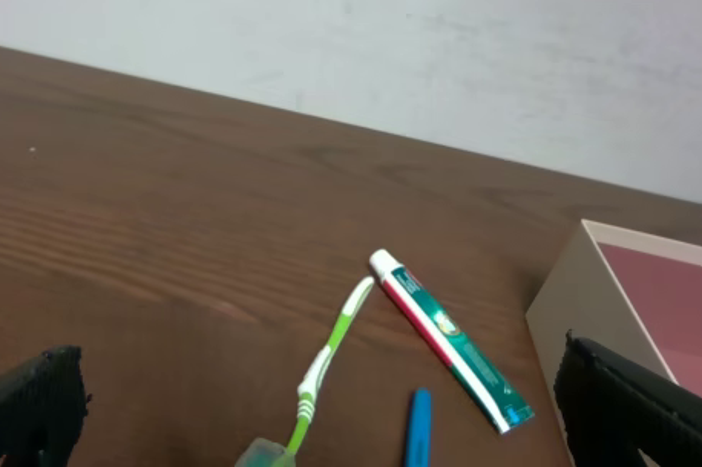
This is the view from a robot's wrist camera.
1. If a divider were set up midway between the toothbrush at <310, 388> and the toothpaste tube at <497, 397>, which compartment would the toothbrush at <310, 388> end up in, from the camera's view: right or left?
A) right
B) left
B
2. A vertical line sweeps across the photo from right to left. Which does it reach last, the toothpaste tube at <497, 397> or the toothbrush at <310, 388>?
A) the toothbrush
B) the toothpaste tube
A
